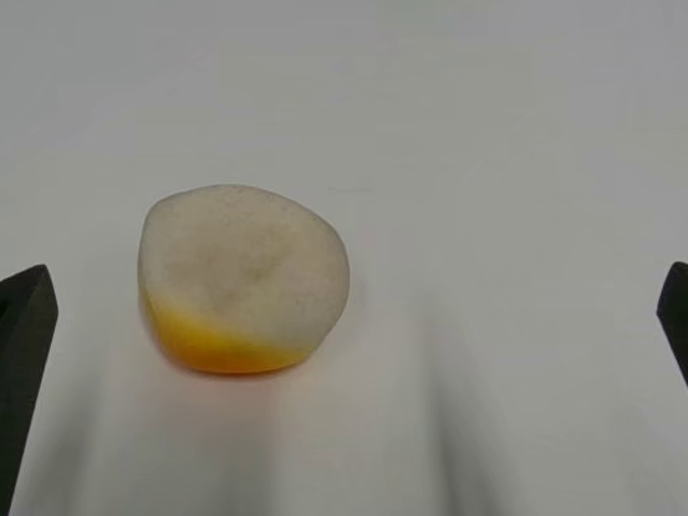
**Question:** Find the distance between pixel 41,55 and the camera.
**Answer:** 40.9 cm

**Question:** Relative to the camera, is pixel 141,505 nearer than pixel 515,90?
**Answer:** Yes

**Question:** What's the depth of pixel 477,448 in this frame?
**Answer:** 22.7 cm

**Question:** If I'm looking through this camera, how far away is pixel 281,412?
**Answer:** 23.3 cm

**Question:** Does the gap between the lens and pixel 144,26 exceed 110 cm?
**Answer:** No

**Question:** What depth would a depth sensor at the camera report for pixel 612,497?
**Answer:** 21.5 cm

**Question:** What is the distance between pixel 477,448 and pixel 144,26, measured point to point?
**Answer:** 31.5 cm

